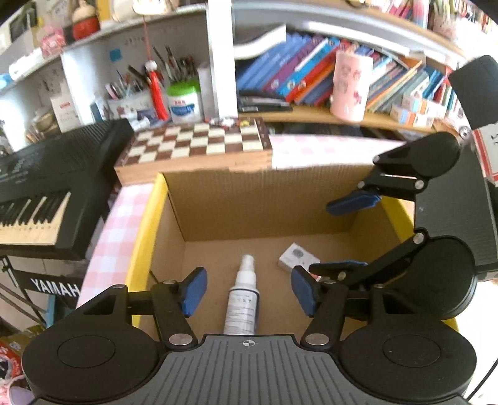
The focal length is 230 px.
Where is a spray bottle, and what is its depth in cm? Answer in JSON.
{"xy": [241, 319], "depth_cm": 20.0}
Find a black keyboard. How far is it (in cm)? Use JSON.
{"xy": [56, 186], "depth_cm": 35.7}
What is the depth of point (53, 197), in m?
0.350
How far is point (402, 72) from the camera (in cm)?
43.1
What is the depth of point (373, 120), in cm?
49.5
